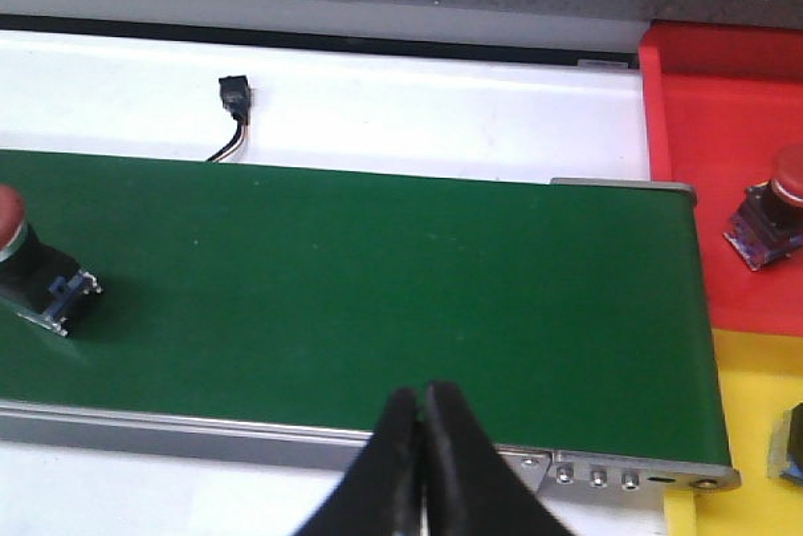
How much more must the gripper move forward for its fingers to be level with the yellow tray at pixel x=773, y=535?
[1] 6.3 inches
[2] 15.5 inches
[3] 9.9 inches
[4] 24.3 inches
1
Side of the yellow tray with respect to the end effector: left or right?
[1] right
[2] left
1
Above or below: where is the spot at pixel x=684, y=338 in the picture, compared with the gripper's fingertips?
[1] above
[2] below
1
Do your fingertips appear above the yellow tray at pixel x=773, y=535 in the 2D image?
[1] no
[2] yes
2
